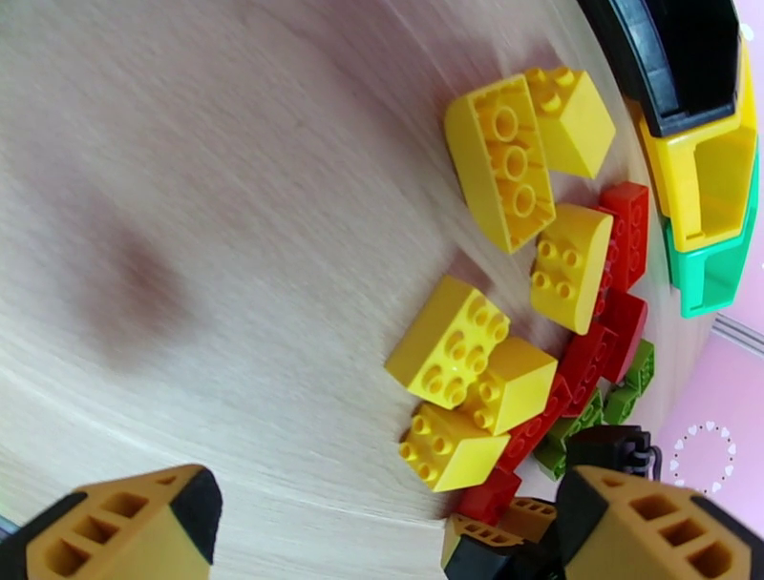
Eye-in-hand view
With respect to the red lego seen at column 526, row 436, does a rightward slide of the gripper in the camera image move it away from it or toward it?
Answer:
Toward it.
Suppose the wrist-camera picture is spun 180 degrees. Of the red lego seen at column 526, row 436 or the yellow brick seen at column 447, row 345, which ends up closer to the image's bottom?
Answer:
The yellow brick.
